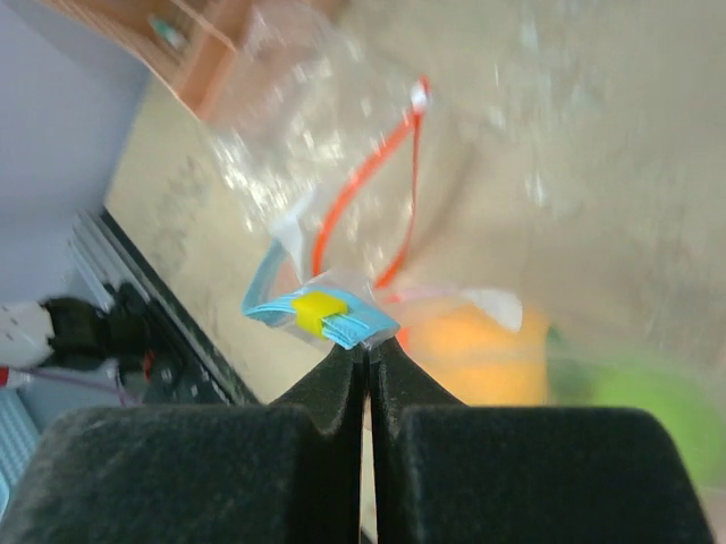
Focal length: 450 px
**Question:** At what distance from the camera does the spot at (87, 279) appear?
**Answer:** Maybe 75.9 cm.

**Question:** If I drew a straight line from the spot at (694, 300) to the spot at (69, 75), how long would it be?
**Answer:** I get 80.1 cm.

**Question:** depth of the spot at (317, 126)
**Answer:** 49.1 cm or so.

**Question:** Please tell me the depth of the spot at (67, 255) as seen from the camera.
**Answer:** The camera is 79.2 cm from the spot at (67, 255).

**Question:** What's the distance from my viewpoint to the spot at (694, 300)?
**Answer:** Around 30.0 cm.

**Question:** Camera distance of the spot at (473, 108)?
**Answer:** Close to 39.3 cm.

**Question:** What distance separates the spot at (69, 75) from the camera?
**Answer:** The depth is 63.7 cm.

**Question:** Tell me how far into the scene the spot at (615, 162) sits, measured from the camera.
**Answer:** Estimated at 33.0 cm.

